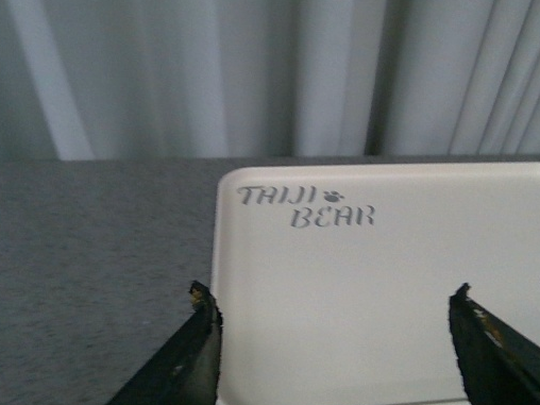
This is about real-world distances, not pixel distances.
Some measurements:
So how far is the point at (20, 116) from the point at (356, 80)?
Roughly 0.370m.
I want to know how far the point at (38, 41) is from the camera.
It's roughly 0.406m from the lens.
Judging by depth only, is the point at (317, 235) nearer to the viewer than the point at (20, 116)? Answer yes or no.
yes
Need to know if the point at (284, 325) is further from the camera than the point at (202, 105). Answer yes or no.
no
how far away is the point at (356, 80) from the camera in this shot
The camera is 0.429m from the point at (356, 80).
